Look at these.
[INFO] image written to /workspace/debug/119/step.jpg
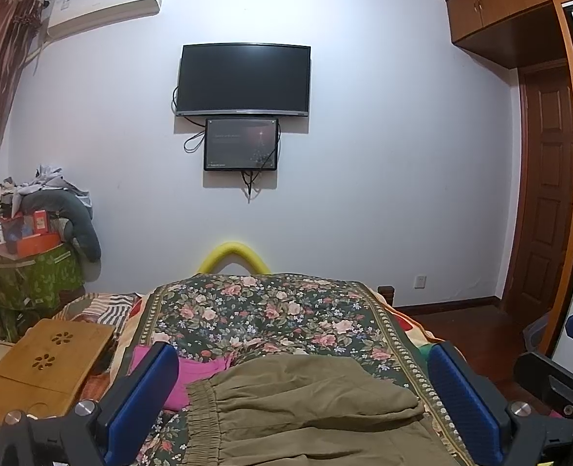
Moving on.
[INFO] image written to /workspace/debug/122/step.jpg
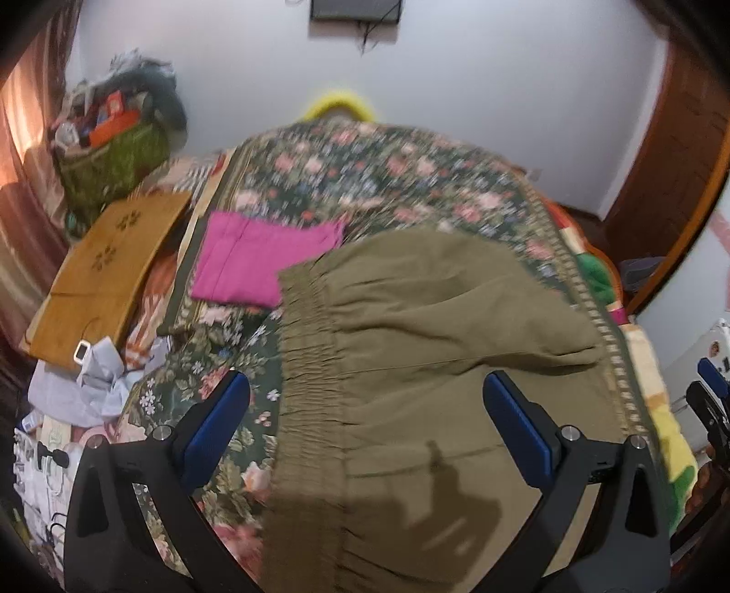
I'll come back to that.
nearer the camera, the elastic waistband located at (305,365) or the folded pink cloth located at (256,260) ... elastic waistband
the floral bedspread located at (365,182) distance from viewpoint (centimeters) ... 59
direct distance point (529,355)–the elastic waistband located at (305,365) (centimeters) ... 22
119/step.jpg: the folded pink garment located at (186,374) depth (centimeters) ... 61
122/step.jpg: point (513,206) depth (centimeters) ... 52
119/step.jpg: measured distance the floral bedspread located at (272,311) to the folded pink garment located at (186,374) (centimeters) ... 35
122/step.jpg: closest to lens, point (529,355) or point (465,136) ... point (529,355)
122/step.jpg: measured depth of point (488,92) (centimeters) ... 111
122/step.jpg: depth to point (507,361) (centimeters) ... 25
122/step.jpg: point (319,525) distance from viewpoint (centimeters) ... 13
